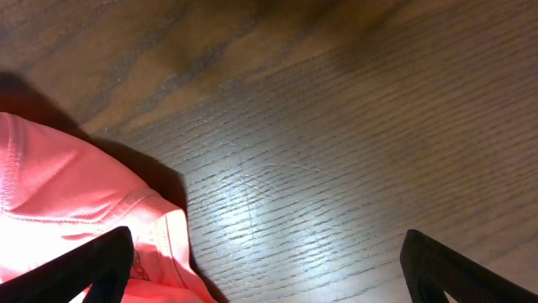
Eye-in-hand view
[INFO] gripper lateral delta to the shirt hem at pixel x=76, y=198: Left 9.8 cm
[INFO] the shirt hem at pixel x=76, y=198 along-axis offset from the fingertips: 4.3 cm
